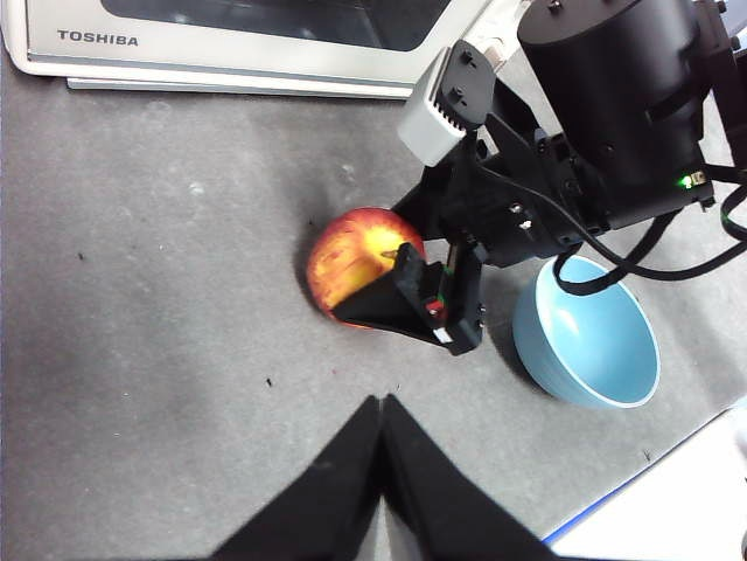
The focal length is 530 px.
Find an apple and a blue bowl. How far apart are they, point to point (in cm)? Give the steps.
Apple: pixel (354, 251), depth ≈ 30.5 cm
Blue bowl: pixel (587, 347), depth ≈ 44.7 cm
Gap in the image plane ≈ 20.2 cm
Depth gap = 44.7 − 30.5 = 14.2 cm
Distance = √(gap in the image plane² + depth gap²) = √(20.2² + 14.2²) = 24.7 cm
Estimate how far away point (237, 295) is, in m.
0.329
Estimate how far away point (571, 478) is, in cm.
39.3
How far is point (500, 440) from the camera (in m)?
0.377
